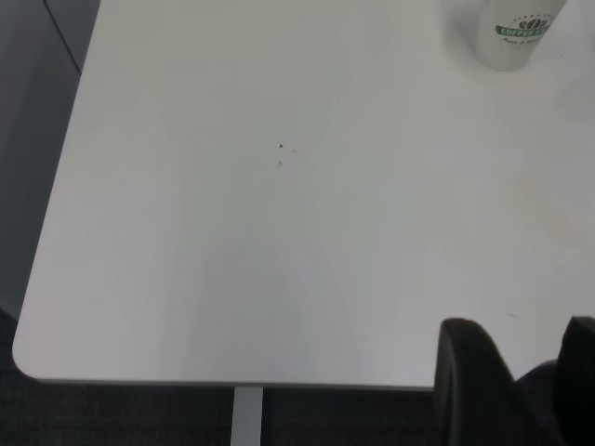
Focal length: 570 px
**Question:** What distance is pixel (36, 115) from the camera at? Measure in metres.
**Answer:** 0.921 m or so.

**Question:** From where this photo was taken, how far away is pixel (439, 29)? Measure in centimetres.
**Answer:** It's about 62.9 cm away.

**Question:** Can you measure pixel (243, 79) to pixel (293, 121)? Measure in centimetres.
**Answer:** Somewhere around 7.6 cm.

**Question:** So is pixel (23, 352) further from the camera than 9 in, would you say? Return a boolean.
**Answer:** true

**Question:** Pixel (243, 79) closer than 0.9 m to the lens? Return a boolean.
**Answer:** true

